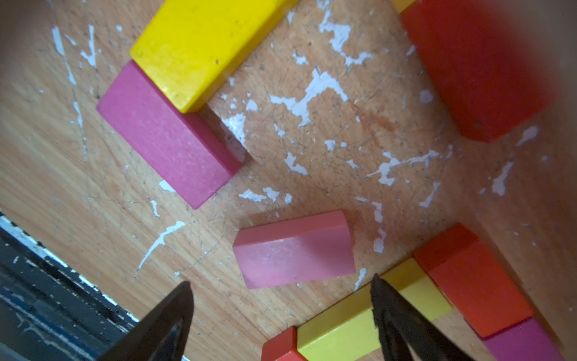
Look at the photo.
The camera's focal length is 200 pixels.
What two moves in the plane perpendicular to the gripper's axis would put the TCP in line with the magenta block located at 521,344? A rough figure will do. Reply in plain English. To line the gripper up with the magenta block located at 521,344, it should move 131 millimetres right and 39 millimetres down.
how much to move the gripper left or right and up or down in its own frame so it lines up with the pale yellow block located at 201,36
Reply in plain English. To center the pale yellow block located at 201,36 on the tool axis, the gripper moves 32 millimetres left and 98 millimetres up.
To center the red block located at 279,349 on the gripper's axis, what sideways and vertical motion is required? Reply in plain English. To line the gripper up with the red block located at 279,349 in its own frame, it should move 3 millimetres left and 68 millimetres down.
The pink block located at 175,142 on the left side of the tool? Yes
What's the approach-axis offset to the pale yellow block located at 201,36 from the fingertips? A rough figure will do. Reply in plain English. Counting only the direction the gripper points, the pale yellow block located at 201,36 is ahead of the jaw tips by 29 millimetres.
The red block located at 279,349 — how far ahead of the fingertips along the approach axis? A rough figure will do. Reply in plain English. Depth-wise, along the approach, the red block located at 279,349 lies in front of the fingers by 10 millimetres.
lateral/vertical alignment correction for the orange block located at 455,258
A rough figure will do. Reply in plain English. To aim the arm at the orange block located at 455,258, jog it 84 millimetres right and 10 millimetres up.
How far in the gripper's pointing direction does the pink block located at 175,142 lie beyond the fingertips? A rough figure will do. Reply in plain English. Along the gripper's pointing direction, the pink block located at 175,142 lies ahead of the fingertips by 24 millimetres.
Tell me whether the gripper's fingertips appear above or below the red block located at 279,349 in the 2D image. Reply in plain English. The gripper's fingertips appear above the red block located at 279,349 in the 2D image.
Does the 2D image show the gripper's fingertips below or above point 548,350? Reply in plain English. The gripper's fingertips appear above point 548,350 in the 2D image.
